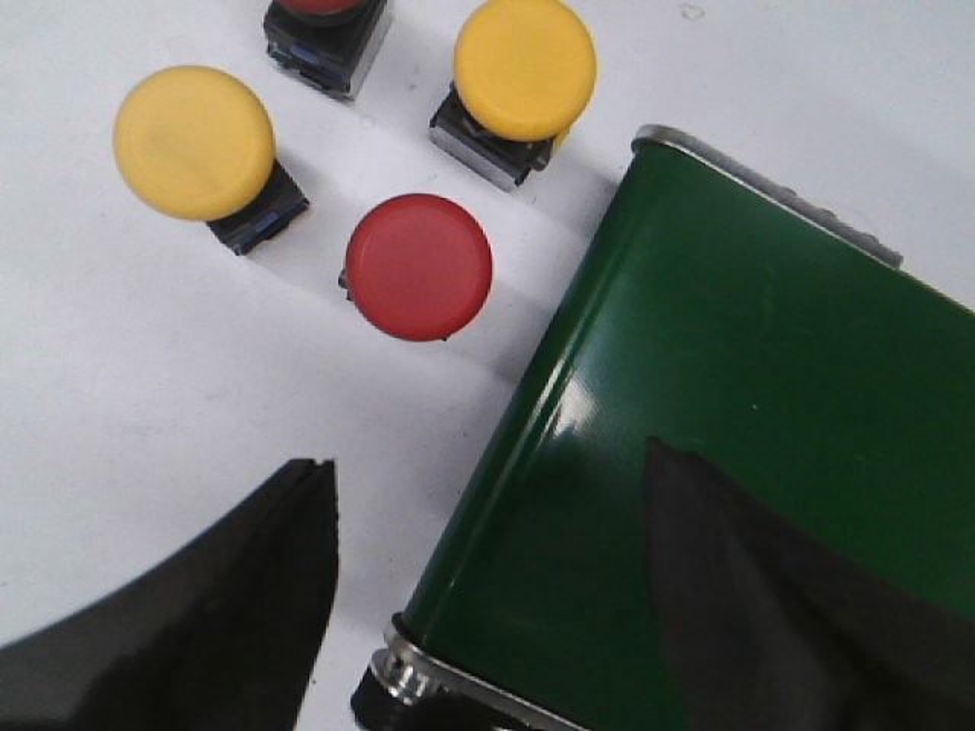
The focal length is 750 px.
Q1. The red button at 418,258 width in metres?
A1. 0.037 m.

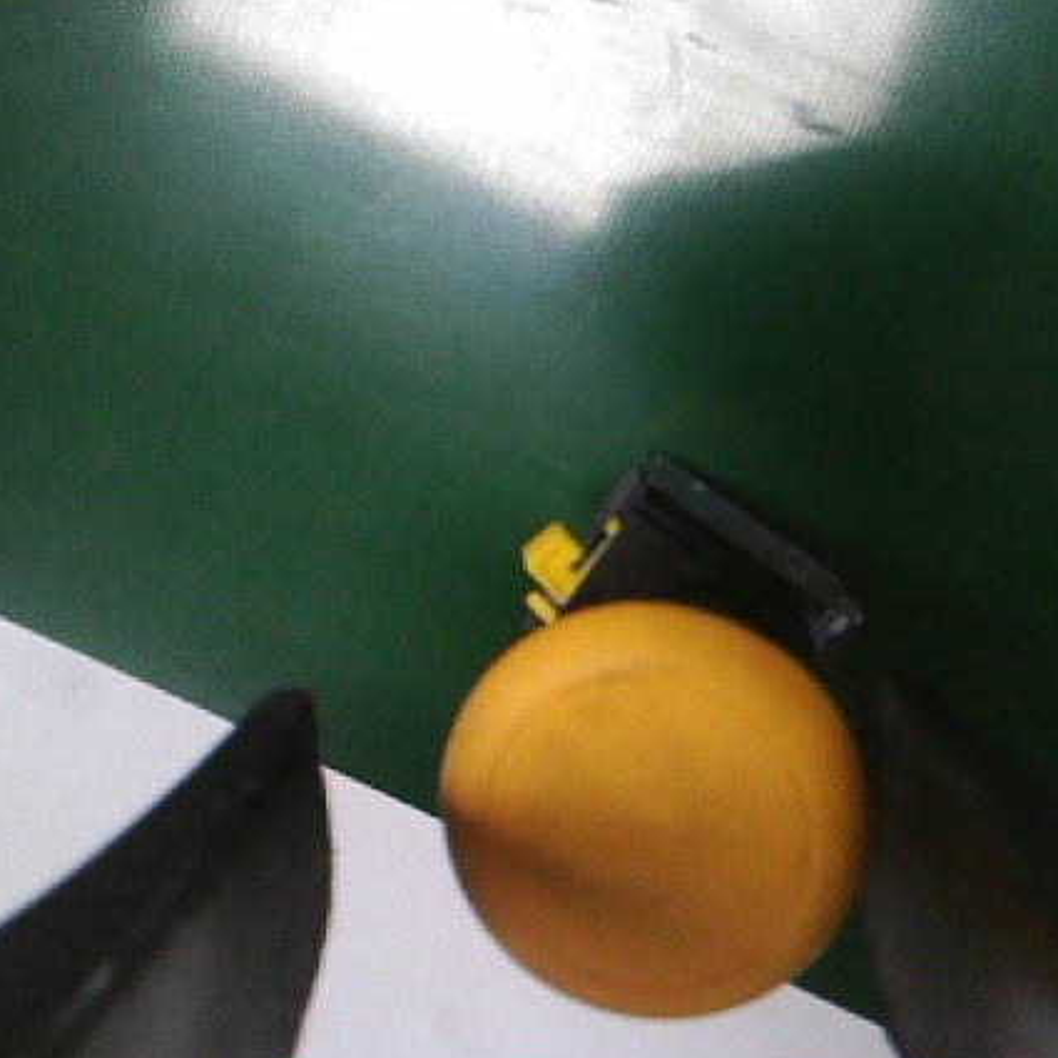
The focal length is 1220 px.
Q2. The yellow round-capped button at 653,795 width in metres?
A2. 0.038 m.

